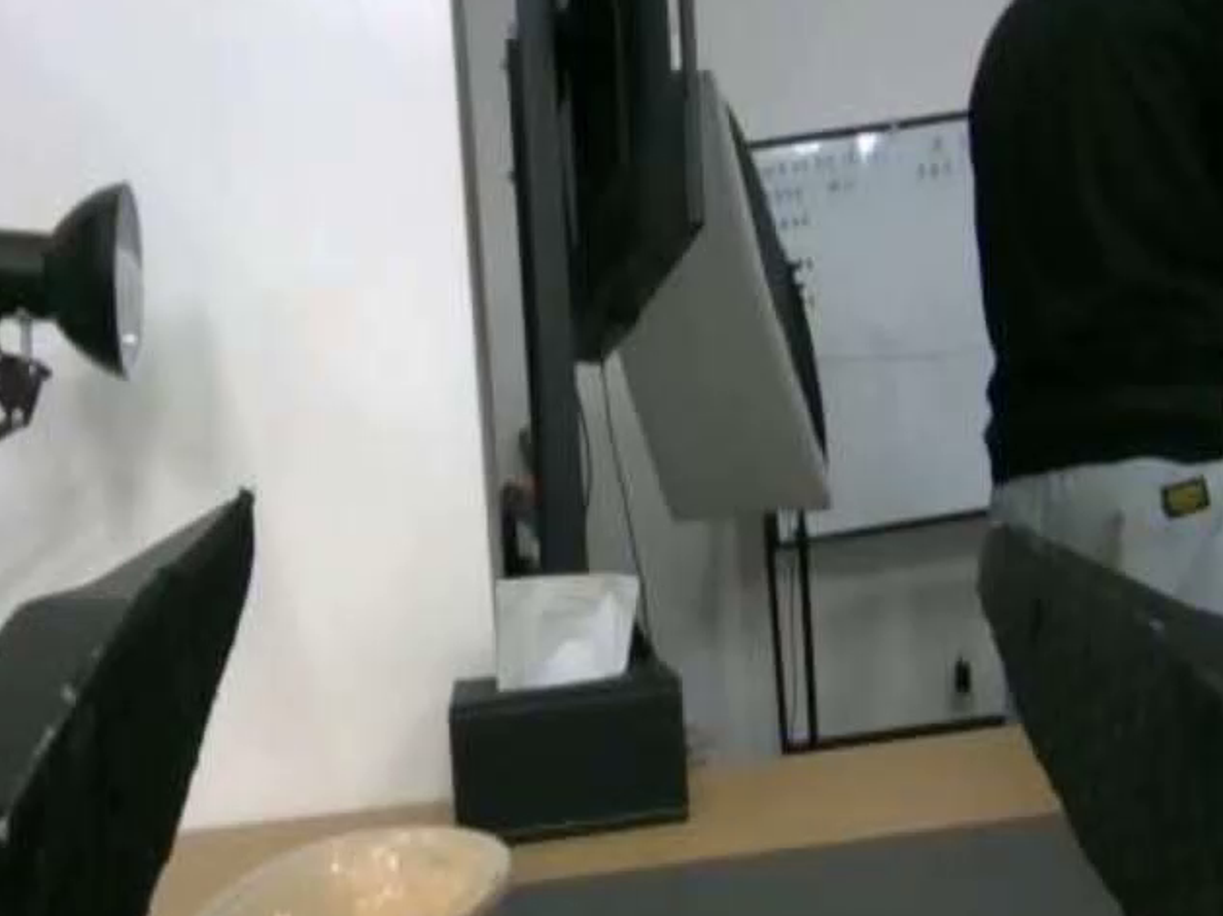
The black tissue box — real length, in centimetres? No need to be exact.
19
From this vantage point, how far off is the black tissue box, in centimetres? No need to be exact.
80
